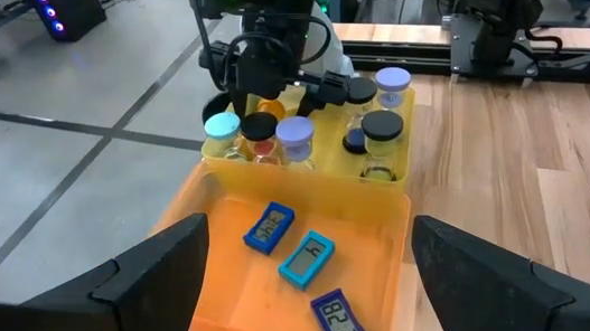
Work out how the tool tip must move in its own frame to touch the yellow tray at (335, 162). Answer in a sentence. Measured from the fingertips in the tool frame, the yellow tray at (335, 162) lies 6.0 centimetres to the right, 10.5 centimetres down and 39.1 centimetres forward.
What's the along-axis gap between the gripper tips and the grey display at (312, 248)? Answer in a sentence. The axial distance from the jaws to the grey display at (312, 248) is 25.7 centimetres.
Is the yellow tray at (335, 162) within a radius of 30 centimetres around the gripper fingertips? no
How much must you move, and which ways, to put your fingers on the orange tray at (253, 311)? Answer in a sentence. The fingertips will meet the orange tray at (253, 311) after a gripper-frame move of 4.3 centimetres to the left, 20.9 centimetres down and 20.9 centimetres forward.
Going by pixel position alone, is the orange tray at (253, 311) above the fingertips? No.
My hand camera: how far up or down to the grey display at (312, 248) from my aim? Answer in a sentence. For the arm to point straight at the grey display at (312, 248), its up/down shift in the gripper's own frame is 16.3 centimetres down.
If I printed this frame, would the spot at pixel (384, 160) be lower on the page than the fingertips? No.
